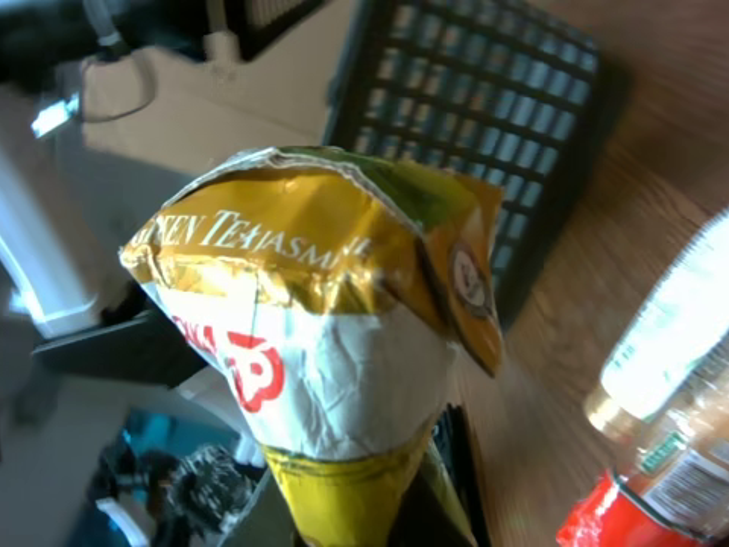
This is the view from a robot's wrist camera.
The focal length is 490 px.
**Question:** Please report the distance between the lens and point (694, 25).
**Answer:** around 17.0 inches

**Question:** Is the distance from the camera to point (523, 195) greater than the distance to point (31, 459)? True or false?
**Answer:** false

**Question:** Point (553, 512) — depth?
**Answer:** around 16.3 inches

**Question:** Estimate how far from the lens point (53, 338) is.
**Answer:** around 14.9 inches

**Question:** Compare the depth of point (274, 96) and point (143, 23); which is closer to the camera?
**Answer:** point (143, 23)

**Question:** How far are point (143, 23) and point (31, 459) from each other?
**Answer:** around 173.3 inches

